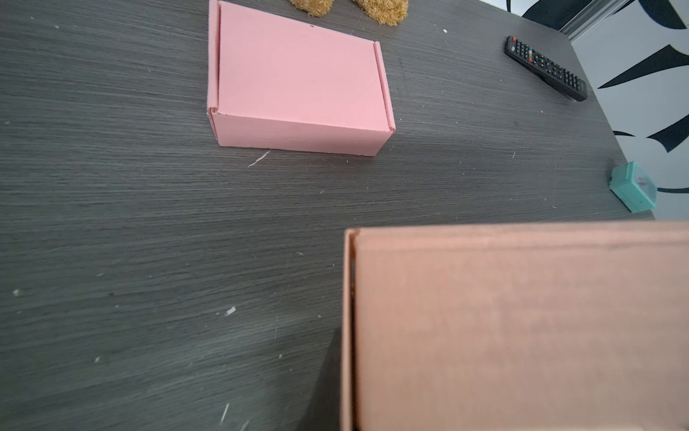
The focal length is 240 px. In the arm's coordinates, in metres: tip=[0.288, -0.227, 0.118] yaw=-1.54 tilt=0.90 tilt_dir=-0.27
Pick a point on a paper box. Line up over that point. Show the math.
Paper box: pixel (522, 328)
Where the gripper would land: (302, 328)
Gap right in the picture: about 0.015 m
Gap up in the picture: about 0.009 m
Picture right, in the arm's axes = (cos(yaw), sin(yaw)) = (cos(-1.54), sin(-1.54)) = (0.031, -1.000)
Picture up, in the arm's axes = (-sin(yaw), cos(yaw)) = (1.000, 0.031)
Move = gap right * picture right + gap up * picture up = 0.015 * (0.031, -1.000) + 0.009 * (1.000, 0.031) = (0.009, -0.015) m
Target = tip + move = (0.288, -0.227) + (0.009, -0.015) = (0.297, -0.242) m
Length of the move = sqrt(0.009^2 + (-0.015)^2) = 0.017 m
Lined up already (within 0.02 m)? 0.017 < 0.02, so yes
